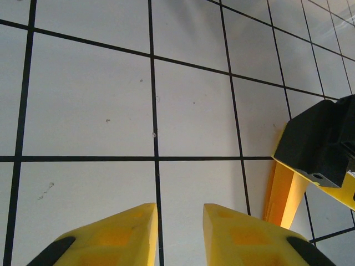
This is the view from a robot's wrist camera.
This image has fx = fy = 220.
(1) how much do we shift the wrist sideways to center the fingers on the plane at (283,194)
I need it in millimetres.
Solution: right by 112mm
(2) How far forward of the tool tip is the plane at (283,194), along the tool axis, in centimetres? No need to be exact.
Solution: ~11cm
